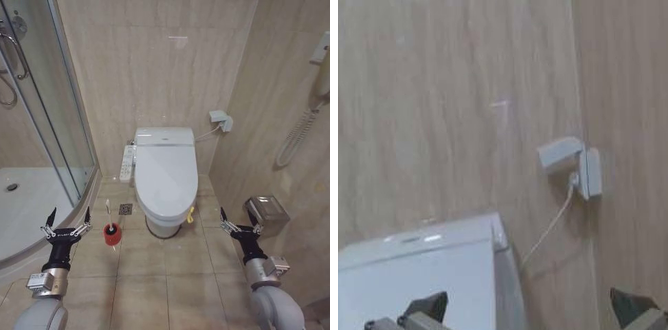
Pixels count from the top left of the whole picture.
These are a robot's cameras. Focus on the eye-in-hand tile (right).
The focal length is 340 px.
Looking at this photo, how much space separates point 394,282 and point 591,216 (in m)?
0.594

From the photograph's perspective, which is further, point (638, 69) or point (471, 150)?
point (471, 150)

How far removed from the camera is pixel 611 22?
0.724 meters

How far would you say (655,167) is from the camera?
0.585 metres

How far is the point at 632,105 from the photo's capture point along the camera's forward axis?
2.150ft

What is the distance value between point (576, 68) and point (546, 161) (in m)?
0.225

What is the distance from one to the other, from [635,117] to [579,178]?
0.313 metres

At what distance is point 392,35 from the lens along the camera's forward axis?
39.41 inches

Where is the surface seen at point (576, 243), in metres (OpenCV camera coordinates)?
(0.222, 0.177, 1.006)

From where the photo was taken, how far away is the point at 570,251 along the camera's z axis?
3.267ft

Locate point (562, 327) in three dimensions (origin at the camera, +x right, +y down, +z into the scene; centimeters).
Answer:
(17.6, 36.0, 98.5)

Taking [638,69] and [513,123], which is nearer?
[638,69]

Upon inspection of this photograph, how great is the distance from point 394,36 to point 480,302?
2.206 ft

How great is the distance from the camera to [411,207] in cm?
99.4

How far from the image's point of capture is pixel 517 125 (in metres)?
0.976

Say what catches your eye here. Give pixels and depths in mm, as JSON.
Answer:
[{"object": "lid", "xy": [414, 268], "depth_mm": 655}]

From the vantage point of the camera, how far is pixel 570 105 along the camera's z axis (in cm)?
96.7
